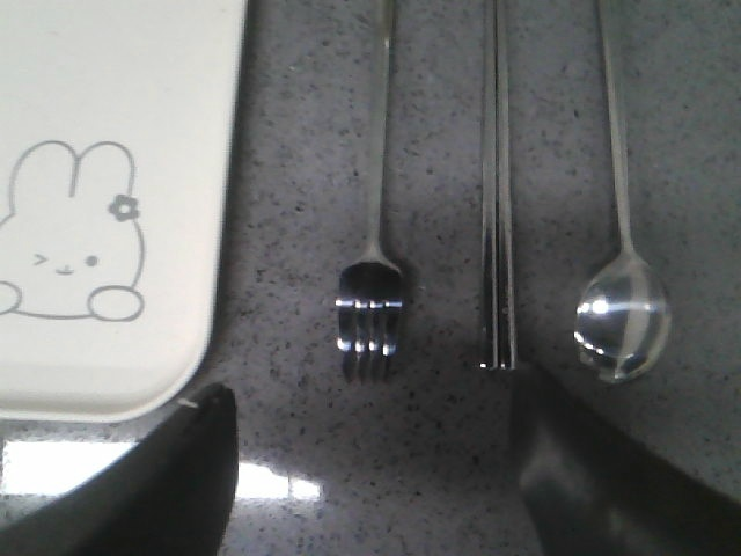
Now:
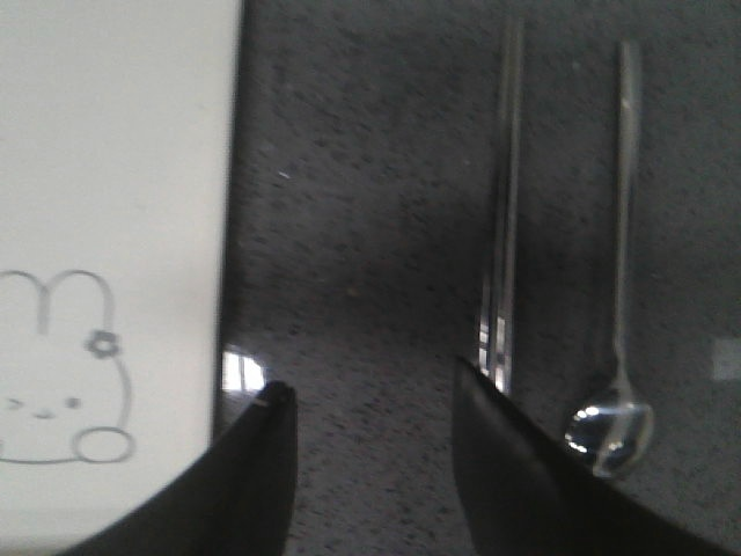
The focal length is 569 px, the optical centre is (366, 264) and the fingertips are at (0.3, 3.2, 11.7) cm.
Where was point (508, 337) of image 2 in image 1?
[507, 214]
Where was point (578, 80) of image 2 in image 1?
out of view
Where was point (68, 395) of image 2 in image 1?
[89, 253]
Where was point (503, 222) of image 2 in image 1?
[495, 108]
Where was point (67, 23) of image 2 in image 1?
out of view
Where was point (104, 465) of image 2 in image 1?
[115, 323]
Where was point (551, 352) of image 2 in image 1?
[555, 238]
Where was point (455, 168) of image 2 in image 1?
[449, 65]
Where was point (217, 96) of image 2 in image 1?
[236, 1]
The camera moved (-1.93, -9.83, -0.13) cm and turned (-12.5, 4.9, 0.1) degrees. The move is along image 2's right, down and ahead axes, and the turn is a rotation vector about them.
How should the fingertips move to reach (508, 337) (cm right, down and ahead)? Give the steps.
Match in image 1: (507, 214)
Lens distortion: small
With the camera's turn undone = (507, 214) rotated by (12.5, -4.9, -0.1) degrees = (461, 86)
Disparity in y = 86 − 337 = -251 px
Pixels from centre = 86 − 264 = -178 px
Depth = (focal length × move down − pixels from centre × move ahead) ÷ disparity = (569 × (-9.83) − (-178) × (-0.13)) ÷ (-251) = (-5593.27 − 23.14) ÷ (-251) = -5616.41 ÷ (-251) = 22.4 cm
Right of the camera = (x − centre x) × depth ÷ focal length = (508 − 366) × 22.4 ÷ 569 = 5.6 cm
Down from the camera = (y − centre y) × depth ÷ focal length = (337 − 264) × 22.4 ÷ 569 = 2.9 cm
Offset = (right, down, depth) − fingertips = (5.6, 2.9, 22.4) − (0.3, 3.2, 11.7) = (5.3, -0.3, 10.7) cm
Between the fingers? no
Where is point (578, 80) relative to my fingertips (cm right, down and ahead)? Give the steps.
Match in image 1: out of view, so can't triangulate
Depth by eye ≈ 22.7 cm
Right of the camera = (x − centre x) × depth ÷ focal length = (578 − 366) × 22.7 ÷ 569 = 8.5 cm
Down from the camera = (y − centre y) × depth ÷ focal length = (80 − 264) × 22.7 ÷ 569 = -7.3 cm
Offset = (right, down, depth) − fingertips = (8.5, -7.3, 22.7) − (0.3, 3.2, 11.7) = (8.2, -10.5, 11.0) cm
Between the fingers? no
